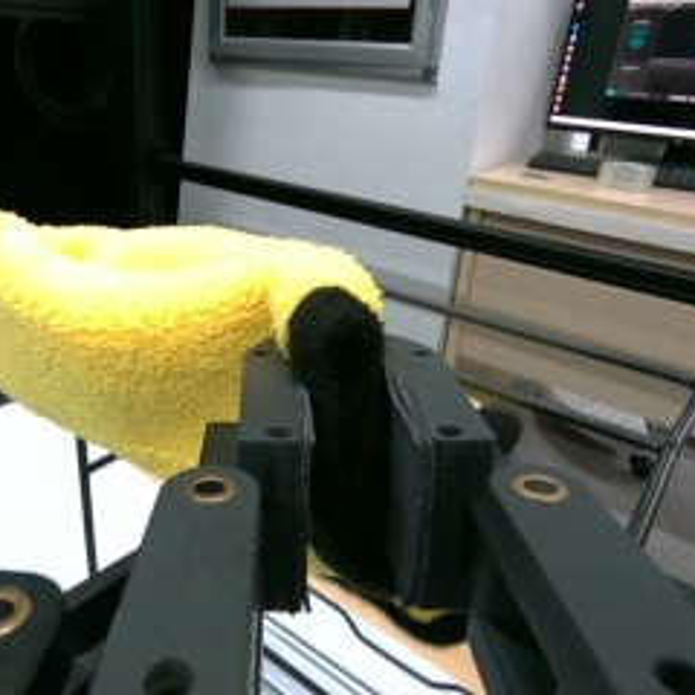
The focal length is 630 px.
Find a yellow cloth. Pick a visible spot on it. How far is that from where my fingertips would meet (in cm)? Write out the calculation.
Where the fingertips would meet: pixel (329, 383), depth ≈ 11.2 cm
Yellow cloth: pixel (128, 311), depth ≈ 14.0 cm
Forward = object depth − fingertip depth = 14.0 − 11.2 = 2.8 cm
Right of the fingertips ≈ -4.2 cm
Down from the fingertips ≈ -1.4 cm
Distance = √(forward² + right² + down²) = √(2.8² + (-4.2)² + (-1.4)²) = 5.2 cm
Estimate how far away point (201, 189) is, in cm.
176.5
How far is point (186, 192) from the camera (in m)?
1.806
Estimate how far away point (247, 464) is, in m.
0.074
